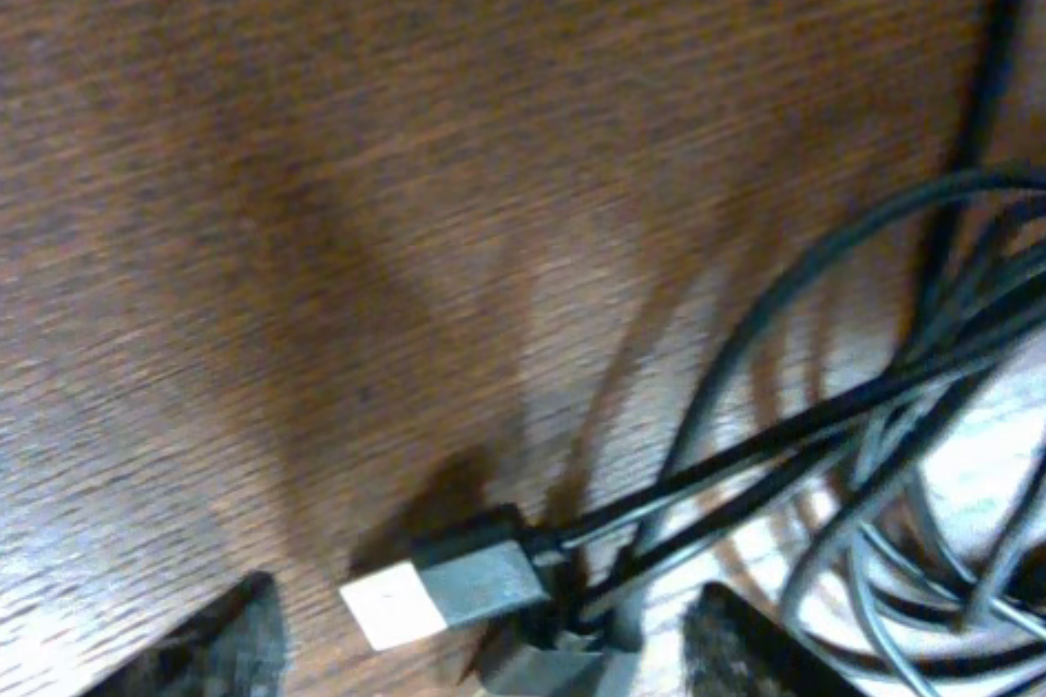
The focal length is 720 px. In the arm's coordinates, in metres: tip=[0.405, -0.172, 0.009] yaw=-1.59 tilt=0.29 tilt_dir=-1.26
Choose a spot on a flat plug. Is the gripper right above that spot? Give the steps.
Flat plug: pixel (434, 596)
Where the gripper would land: (480, 579)
Offset right in the image ≈ -0.006 m
Offset up in the image ≈ -0.004 m
Image right, in the arm's axes = (cos(yaw), sin(yaw)) = (cos(-1.59), sin(-1.59)) = (-0.019, -1.000)
Image up, in the arm's axes = (-sin(yaw), cos(yaw)) = (1.000, -0.019)
Move = offset right × image right + offset up × image up = -0.006 × (-0.019, -1.000) + (-0.004) × (1.000, -0.019) = (-0.004, 0.006) m
Target = tip + move = (0.405, -0.172) + (-0.004, 0.006) = (0.401, -0.166) m
Length of the move = √((-0.004)² + 0.006²) = 0.007 m
Lined up (within 0.02 m)? 0.007 < 0.02, so yes
